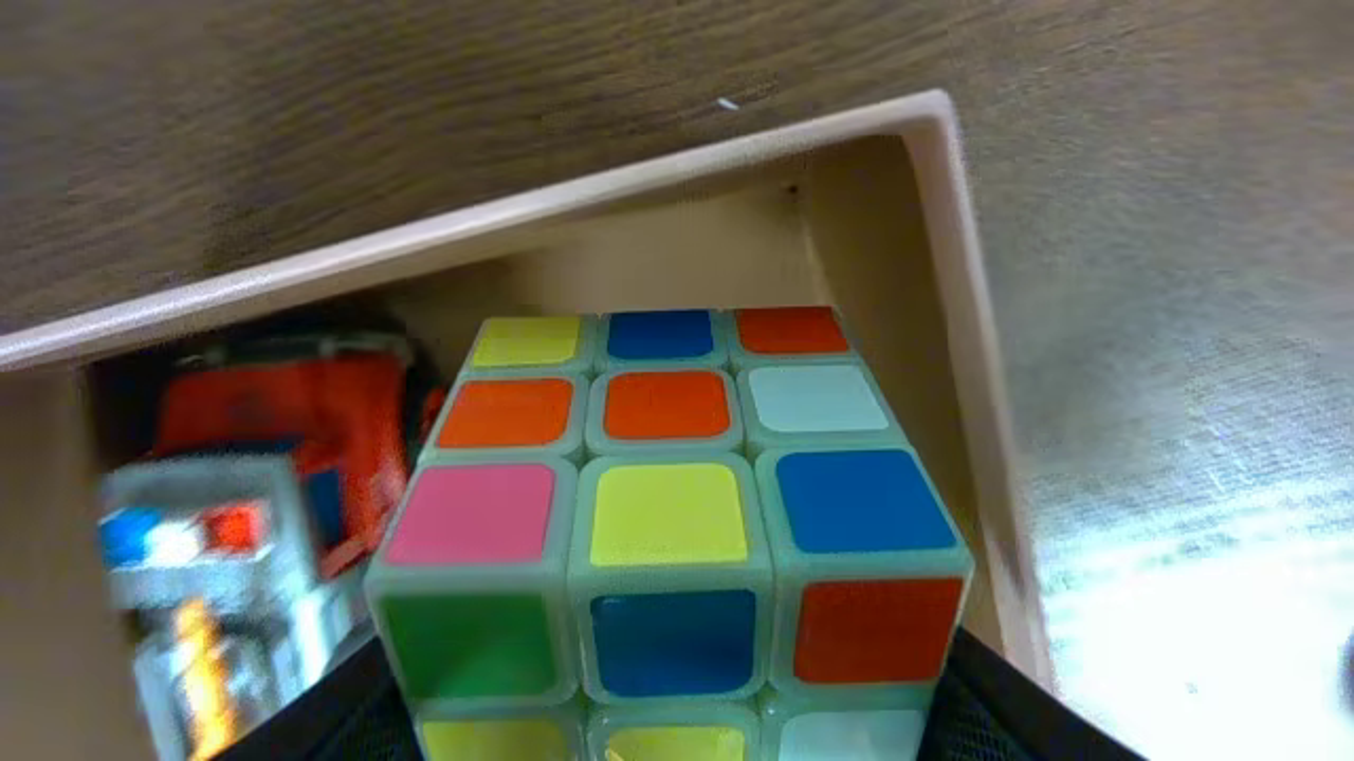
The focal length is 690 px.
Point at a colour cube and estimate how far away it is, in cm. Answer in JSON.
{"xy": [669, 561], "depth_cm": 6.3}
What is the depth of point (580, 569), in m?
0.062
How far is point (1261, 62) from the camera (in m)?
0.184
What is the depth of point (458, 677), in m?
0.067
